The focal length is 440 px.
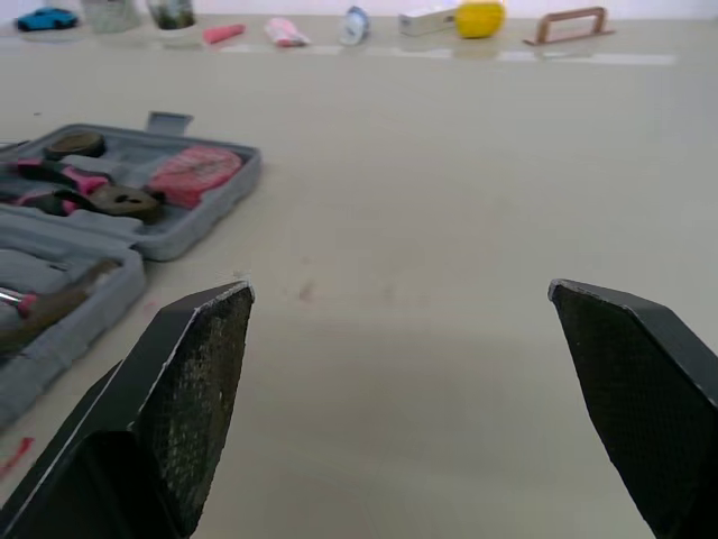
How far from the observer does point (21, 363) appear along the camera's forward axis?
0.185m

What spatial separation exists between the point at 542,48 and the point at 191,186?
0.511m

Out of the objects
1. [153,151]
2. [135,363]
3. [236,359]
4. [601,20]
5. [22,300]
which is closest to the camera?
[135,363]

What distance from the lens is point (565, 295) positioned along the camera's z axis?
0.097 m

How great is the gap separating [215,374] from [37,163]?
352 mm

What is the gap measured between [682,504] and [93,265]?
10.38 inches

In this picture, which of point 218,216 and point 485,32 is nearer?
point 218,216

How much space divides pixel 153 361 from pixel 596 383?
0.078 metres

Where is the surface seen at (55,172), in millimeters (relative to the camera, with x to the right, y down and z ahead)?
(-227, -71, 324)

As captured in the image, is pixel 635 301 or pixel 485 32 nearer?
pixel 635 301

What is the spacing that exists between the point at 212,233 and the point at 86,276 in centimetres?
8.0

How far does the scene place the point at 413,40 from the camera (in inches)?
24.85

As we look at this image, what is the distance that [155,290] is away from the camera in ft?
0.813

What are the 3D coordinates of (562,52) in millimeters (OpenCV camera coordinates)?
(259, -277, 559)

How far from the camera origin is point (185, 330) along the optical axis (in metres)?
0.068

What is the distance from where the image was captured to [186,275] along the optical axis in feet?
0.845

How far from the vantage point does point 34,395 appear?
0.616ft

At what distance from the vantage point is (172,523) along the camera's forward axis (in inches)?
2.42

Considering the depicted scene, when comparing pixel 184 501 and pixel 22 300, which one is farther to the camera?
pixel 22 300

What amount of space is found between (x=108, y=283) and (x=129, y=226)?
0.051 metres

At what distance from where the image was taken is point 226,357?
3.27 inches

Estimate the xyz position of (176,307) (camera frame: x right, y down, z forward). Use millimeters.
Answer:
(-32, 7, 76)

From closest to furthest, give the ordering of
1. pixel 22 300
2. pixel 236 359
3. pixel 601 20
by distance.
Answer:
pixel 236 359 → pixel 22 300 → pixel 601 20
